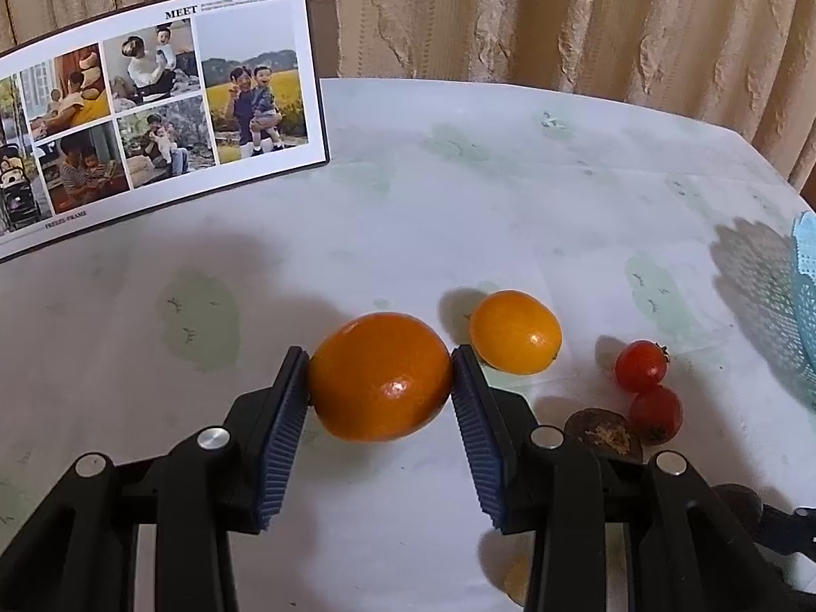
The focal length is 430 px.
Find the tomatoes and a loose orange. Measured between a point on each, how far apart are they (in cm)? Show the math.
Tomatoes: pixel (641, 364), depth ≈ 17.4 cm
Loose orange: pixel (515, 332), depth ≈ 17.8 cm
Offset in the image plane ≈ 7.1 cm
Depth offset = 17.8 − 17.4 = 0.4 cm
Straight-line distance = √(offset in the image plane² + depth offset²) = √(7.1² + 0.4²) = 7.1 cm
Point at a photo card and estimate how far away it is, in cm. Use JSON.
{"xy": [134, 116], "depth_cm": 24.3}
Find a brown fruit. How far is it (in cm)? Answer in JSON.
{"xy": [601, 434], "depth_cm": 14.6}
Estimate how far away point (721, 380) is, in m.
0.18
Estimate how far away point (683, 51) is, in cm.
61.4
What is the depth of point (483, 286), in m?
0.23
